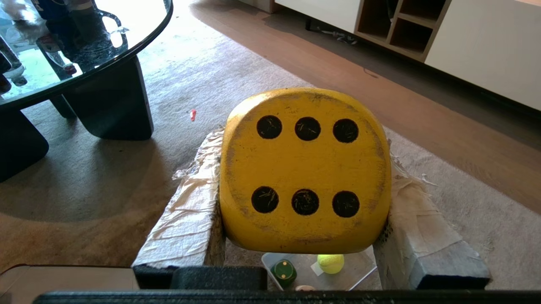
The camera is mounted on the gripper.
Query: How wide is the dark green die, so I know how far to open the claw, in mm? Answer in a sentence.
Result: The dark green die has a width of 50 millimetres.
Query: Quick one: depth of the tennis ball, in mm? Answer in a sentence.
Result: From the look of it, the tennis ball is 666 millimetres from the camera.
